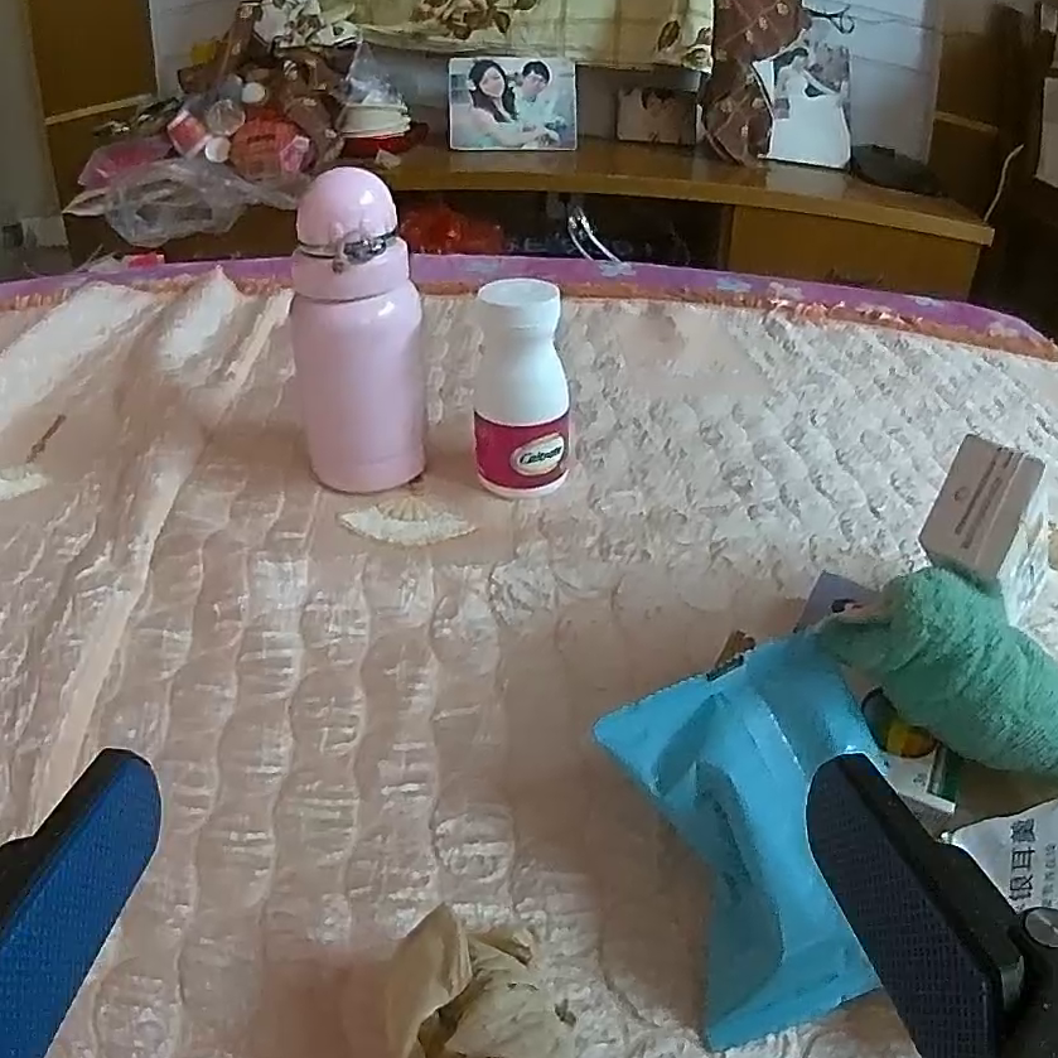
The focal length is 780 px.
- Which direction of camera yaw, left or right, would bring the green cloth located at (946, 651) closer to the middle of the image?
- right
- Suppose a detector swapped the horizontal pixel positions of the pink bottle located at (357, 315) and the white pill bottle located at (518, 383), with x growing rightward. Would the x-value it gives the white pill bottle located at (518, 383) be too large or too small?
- too small
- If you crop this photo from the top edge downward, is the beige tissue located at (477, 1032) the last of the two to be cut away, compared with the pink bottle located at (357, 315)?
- yes
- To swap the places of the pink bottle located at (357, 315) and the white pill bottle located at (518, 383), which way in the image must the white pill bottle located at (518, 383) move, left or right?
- left
